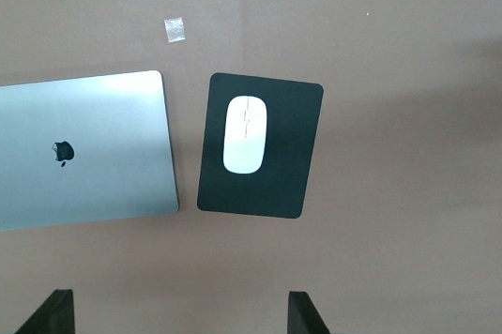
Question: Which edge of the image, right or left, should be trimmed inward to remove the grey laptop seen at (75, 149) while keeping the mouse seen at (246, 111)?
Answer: left

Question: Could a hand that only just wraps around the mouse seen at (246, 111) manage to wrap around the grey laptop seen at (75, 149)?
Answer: no

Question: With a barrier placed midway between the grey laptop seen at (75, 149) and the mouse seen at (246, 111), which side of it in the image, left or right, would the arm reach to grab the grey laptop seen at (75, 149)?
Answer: left

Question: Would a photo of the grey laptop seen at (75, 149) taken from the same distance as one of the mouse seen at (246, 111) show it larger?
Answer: yes

